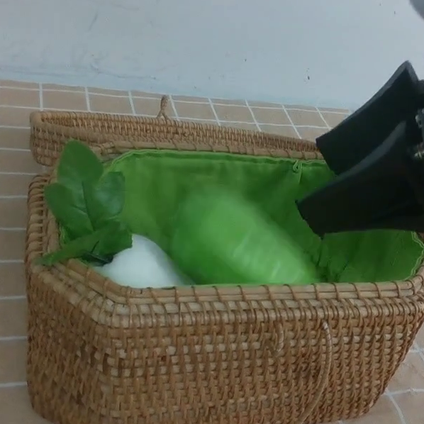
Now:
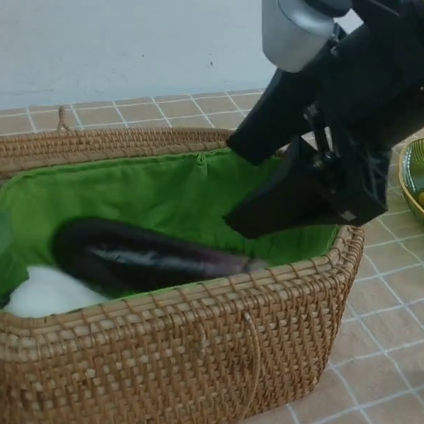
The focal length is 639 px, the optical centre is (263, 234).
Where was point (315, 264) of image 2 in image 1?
[399, 287]
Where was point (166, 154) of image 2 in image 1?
[266, 156]
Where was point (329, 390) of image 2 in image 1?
[382, 416]
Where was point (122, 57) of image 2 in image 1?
[225, 58]
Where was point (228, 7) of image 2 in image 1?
[336, 26]
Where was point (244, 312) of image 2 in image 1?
[323, 320]
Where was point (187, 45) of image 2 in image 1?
[289, 57]
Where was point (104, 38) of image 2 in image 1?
[213, 37]
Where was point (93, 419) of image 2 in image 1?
[162, 395]
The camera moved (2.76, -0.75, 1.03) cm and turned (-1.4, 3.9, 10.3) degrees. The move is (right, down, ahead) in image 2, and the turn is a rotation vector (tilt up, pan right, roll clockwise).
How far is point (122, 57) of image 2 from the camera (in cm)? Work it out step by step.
Same point in image 1: (225, 58)
Lens distortion: small
Corrected for the turn = (225, 58) rotated by (1.4, -3.9, -10.3) degrees = (148, 53)
Disparity in x = 148 - 122 = 26 px
Pixels from centre = 148 - 263 = -115 px
Depth = (focal length × move right - pixels from centre × move ahead) / disparity = (639 × 2.76 - (-115) × 1.03) / 26 = (1763.64 - (-118.45)) / 26 = 1882.09 / 26 = 72.4 cm
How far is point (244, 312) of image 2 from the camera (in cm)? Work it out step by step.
Same point in image 1: (323, 320)
Lens distortion: small
Corrected for the turn = (323, 320) rotated by (1.4, -3.9, -10.3) degrees = (292, 296)
Disparity in x = 292 - 244 = 48 px
Pixels from centre = 292 - 263 = 29 px
Depth = (focal length × move right - pixels from centre × move ahead) / disparity = (639 × 2.76 - 29 × 1.03) / 48 = (1763.64 - 29.87) / 48 = 1733.77 / 48 = 36.1 cm
